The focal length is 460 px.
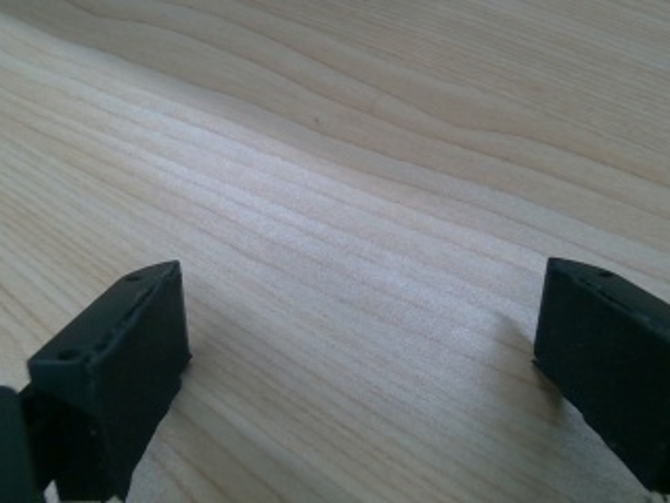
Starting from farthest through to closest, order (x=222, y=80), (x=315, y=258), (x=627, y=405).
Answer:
1. (x=222, y=80)
2. (x=315, y=258)
3. (x=627, y=405)

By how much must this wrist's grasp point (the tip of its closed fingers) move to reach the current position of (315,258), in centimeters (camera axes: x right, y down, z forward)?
(-1.1, -0.5, 0.1)

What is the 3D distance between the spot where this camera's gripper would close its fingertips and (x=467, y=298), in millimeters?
26

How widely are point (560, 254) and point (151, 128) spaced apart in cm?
11.8

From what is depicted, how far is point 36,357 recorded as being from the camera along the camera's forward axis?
0.06 meters

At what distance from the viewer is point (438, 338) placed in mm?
104

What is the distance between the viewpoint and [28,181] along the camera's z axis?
12.3 cm

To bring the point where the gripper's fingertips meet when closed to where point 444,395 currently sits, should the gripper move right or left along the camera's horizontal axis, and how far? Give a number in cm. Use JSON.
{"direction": "right", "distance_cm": 1.8}

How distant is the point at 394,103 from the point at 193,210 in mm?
69

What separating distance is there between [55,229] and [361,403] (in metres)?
0.09

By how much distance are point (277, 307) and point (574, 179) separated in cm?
8.9

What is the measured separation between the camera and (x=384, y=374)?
10.0 cm

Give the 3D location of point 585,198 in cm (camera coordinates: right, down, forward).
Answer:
(6.8, -1.4, 12.4)

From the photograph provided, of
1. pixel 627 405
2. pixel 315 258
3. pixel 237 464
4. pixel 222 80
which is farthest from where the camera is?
pixel 222 80

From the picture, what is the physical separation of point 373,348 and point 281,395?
23 mm

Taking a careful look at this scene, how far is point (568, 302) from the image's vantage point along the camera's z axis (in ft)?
0.26

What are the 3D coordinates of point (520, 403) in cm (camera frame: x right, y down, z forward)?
(3.9, 3.2, 9.8)

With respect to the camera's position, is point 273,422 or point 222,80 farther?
point 222,80

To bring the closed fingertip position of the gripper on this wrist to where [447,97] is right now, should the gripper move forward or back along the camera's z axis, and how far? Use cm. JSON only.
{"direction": "forward", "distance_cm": 3.0}

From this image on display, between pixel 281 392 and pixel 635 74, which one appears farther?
pixel 635 74

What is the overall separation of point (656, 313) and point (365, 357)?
55 millimetres

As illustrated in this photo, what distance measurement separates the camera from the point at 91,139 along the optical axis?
131 millimetres

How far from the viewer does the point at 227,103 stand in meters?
0.14

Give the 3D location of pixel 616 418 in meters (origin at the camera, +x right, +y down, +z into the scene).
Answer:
(0.043, 0.025, 0.069)

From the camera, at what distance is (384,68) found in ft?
0.49

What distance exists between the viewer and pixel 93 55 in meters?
0.15

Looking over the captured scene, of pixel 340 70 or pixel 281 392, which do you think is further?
pixel 340 70
